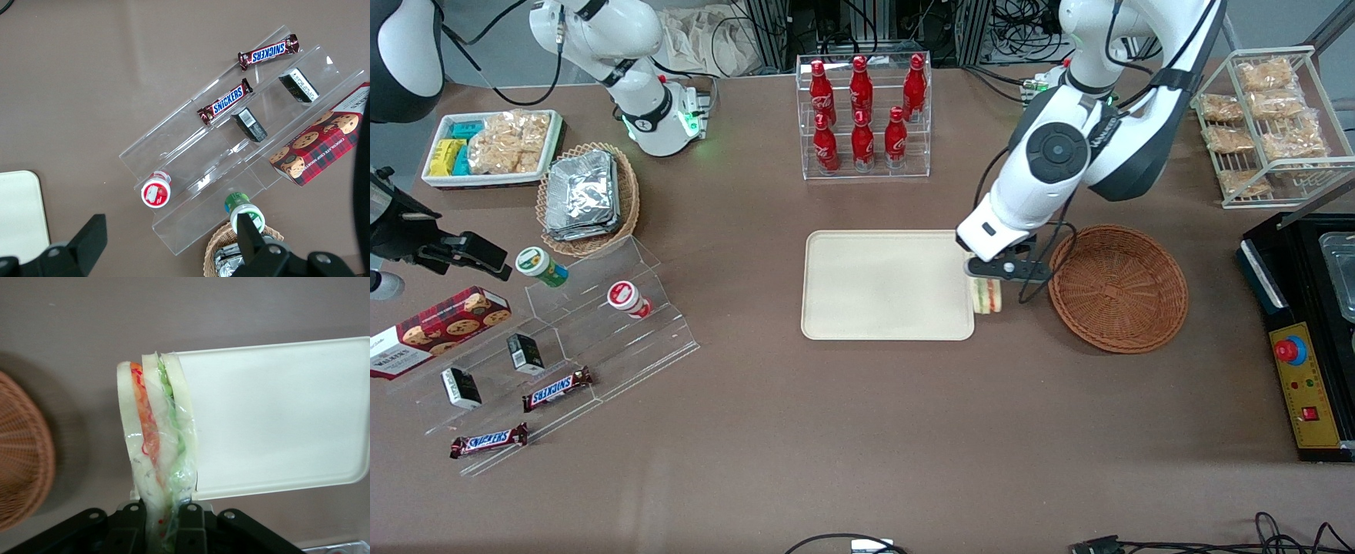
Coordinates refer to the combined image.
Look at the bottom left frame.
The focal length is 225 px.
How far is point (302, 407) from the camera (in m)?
0.391
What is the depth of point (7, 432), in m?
0.362
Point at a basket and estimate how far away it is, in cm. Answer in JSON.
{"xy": [23, 456], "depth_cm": 37.3}
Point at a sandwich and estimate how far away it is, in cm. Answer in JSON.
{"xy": [156, 451], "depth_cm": 12.5}
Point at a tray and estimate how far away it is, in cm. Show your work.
Location: (277, 416)
Opposite edges: (273, 344), (286, 491)
Span in pixels = sqrt((286 - 273)^2 + (491 - 344)^2) = 148 px
Physical span ≈ 27.4 cm
Depth = focal length * physical span / span in pixels = 225 * 27.4 / 148 = 41.7 cm
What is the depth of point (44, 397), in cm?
36.4
